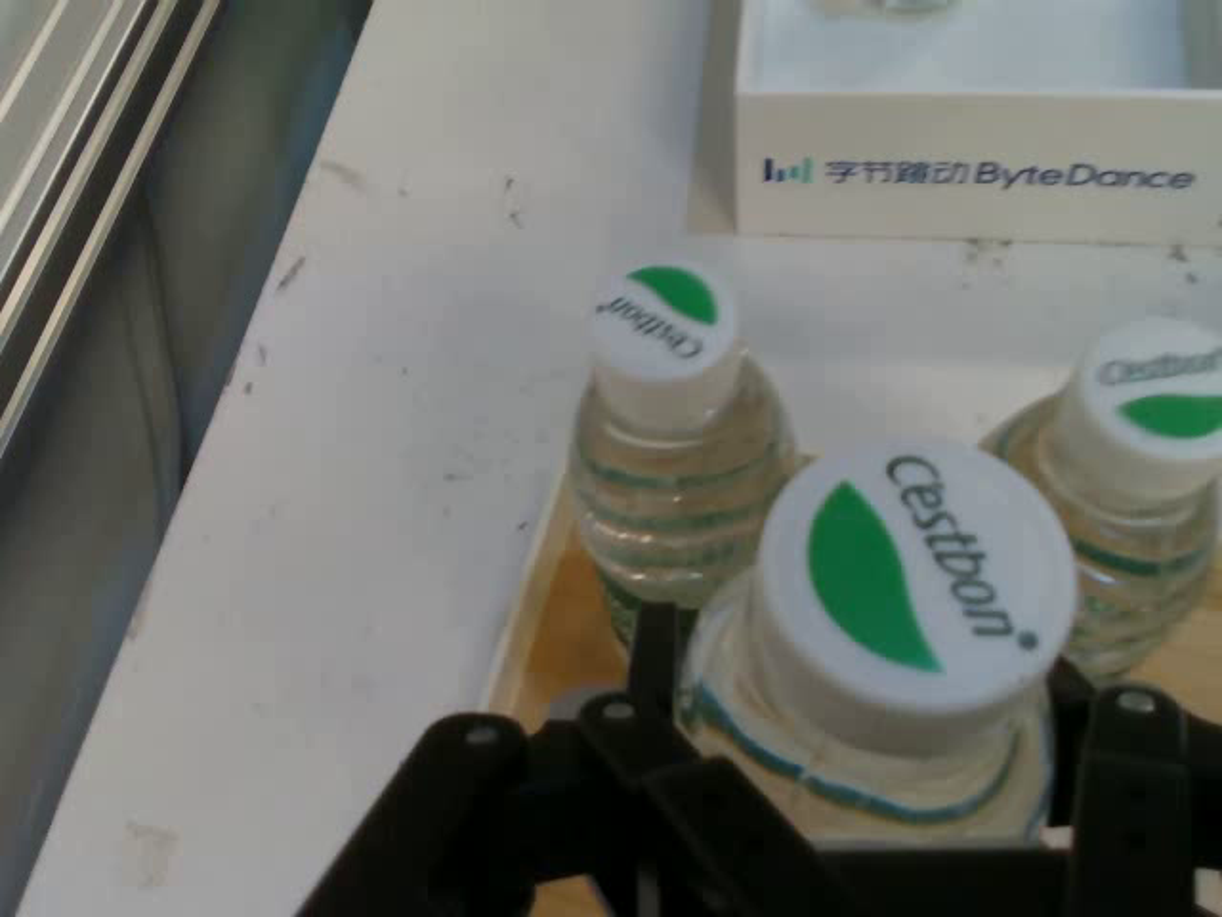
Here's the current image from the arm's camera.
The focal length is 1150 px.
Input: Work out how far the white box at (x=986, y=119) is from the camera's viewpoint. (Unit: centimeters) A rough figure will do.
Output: 40 cm
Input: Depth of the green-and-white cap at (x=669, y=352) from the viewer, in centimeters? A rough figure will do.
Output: 23 cm
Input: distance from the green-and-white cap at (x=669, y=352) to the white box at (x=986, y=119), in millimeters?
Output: 228 mm
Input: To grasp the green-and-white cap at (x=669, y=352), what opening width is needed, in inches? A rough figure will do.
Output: 1 in
